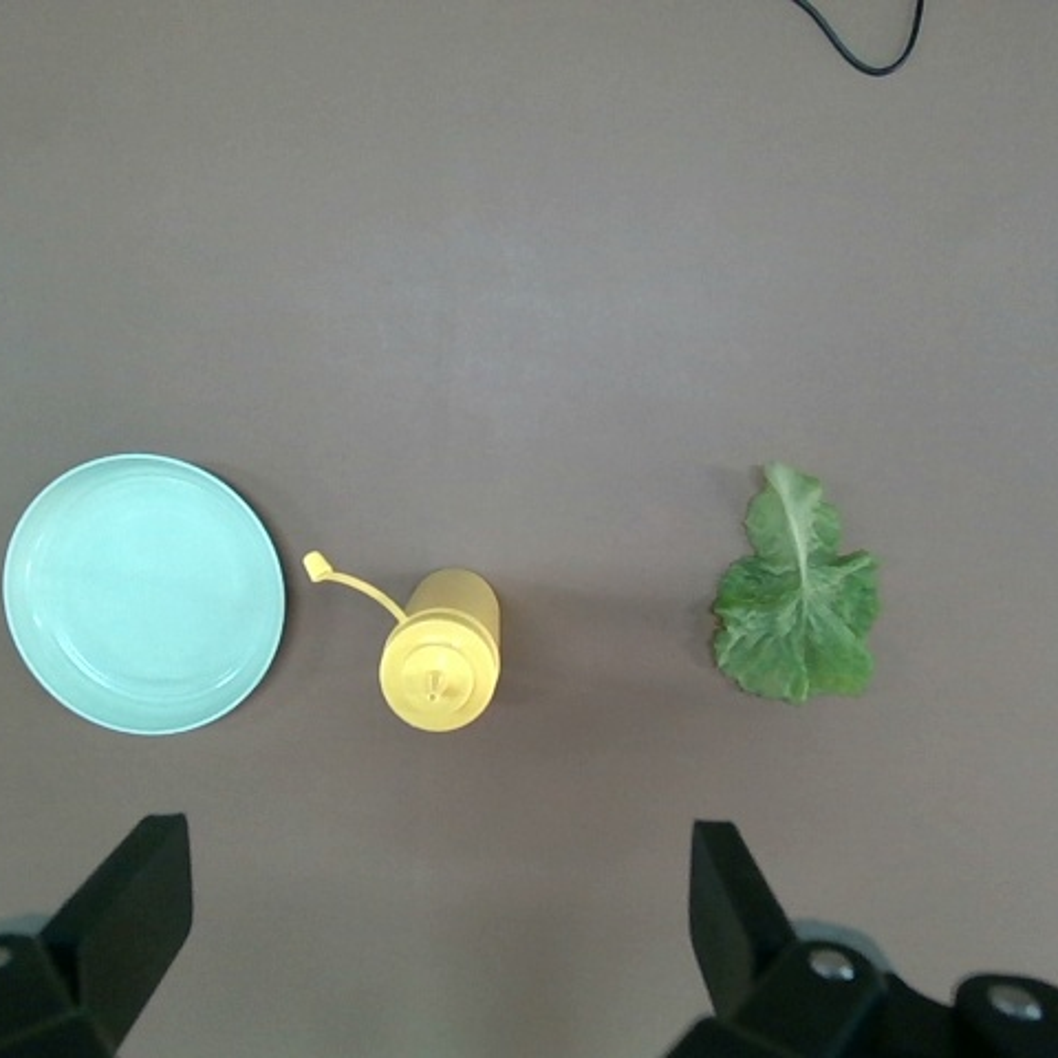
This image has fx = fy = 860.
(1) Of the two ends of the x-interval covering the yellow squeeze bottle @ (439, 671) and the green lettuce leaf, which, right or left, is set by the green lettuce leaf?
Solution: right
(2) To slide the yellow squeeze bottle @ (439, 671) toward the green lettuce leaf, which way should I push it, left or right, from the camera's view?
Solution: right
